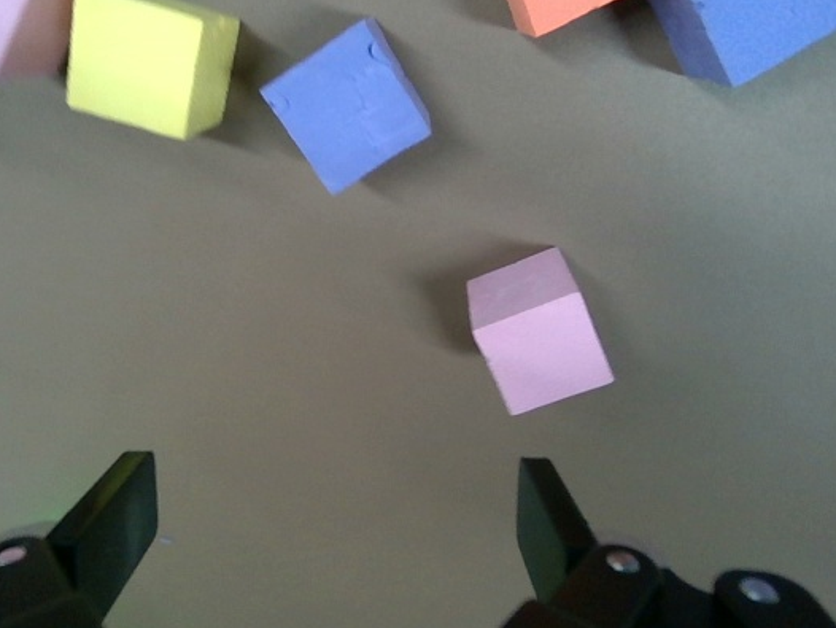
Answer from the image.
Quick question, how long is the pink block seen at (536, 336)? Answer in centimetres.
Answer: The maximum extent of the pink block seen at (536, 336) is roughly 8.3 centimetres.
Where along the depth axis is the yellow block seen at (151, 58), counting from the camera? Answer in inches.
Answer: The yellow block seen at (151, 58) sits 11.5 inches from the camera.
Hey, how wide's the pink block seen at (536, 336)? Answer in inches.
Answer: The breadth of the pink block seen at (536, 336) is about 2.3 inches.
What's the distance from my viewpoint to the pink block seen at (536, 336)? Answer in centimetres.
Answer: The distance between the lens and the pink block seen at (536, 336) is 32.6 centimetres.
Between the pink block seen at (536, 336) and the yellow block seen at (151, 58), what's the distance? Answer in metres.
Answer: The real-world distance between the pink block seen at (536, 336) and the yellow block seen at (151, 58) is approximately 0.238 metres.
